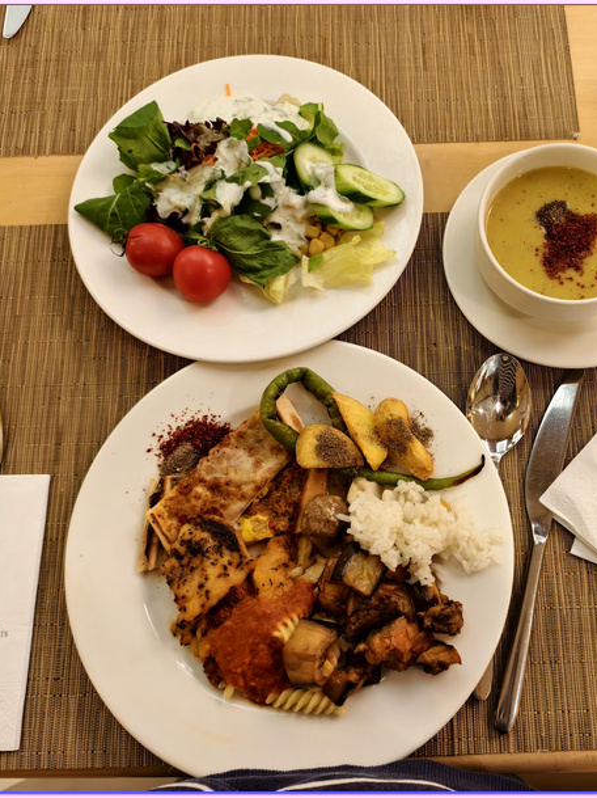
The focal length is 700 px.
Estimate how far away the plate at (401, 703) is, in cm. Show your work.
Edge pixels: (63, 557), (515, 557)
True size across the view: about 27.4 cm
Apparent size = 515 - 63 = 452 px
Depth = focal length * true size / apparent size = 700 * 27.4 / 452 = 42.4 cm
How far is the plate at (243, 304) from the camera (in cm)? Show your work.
Edge pixels: (68, 209), (424, 209)
True size across the view: about 24.8 cm
Apparent size = 424 - 68 = 356 px
Depth = focal length * true size / apparent size = 700 * 24.8 / 356 = 48.8 cm
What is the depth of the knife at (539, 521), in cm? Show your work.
Edge pixels: (567, 376), (497, 729)
True size across the view: about 22.4 cm
Apparent size = sqrt((567 - 497)^2 + (729 - 376)^2) = 360 px
Depth = focal length * true size / apparent size = 700 * 22.4 / 360 = 43.6 cm
